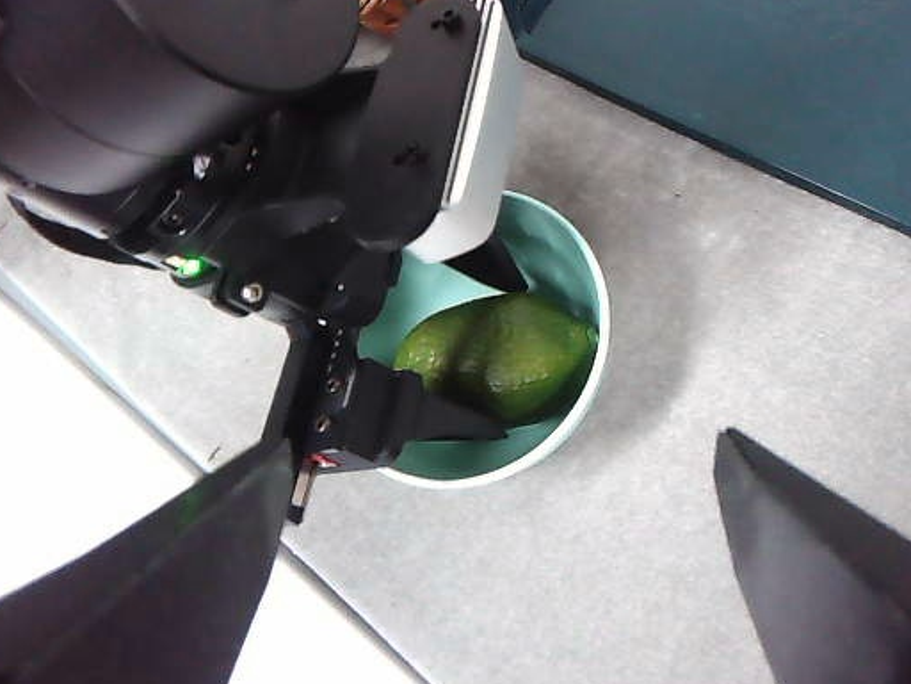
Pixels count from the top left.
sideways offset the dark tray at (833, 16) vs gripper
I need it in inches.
5.9 in to the right
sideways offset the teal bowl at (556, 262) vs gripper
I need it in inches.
0.9 in to the right
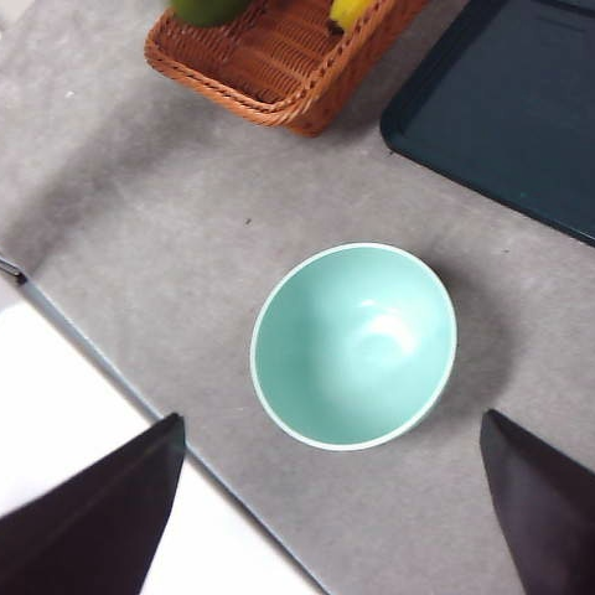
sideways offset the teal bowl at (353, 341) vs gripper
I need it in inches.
0.5 in to the right
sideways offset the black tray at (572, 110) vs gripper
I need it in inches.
6.3 in to the right
